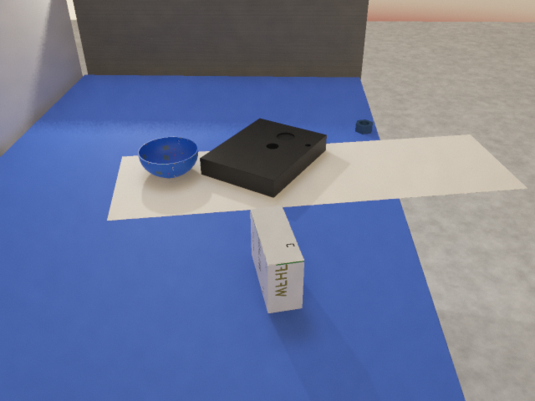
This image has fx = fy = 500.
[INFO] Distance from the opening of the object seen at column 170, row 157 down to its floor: 4 centimetres
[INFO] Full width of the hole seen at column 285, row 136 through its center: 3 centimetres
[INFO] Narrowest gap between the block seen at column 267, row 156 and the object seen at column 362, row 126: 11 centimetres
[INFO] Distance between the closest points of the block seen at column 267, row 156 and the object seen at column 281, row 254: 14 centimetres
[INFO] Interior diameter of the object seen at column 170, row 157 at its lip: 10 centimetres
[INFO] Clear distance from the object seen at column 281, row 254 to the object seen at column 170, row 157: 23 centimetres
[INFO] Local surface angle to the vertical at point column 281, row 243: 90°
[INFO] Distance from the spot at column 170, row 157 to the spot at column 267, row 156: 18 centimetres
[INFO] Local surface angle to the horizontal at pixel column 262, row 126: 0°
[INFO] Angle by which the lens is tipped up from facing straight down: 57°
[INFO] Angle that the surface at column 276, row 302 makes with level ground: 90°
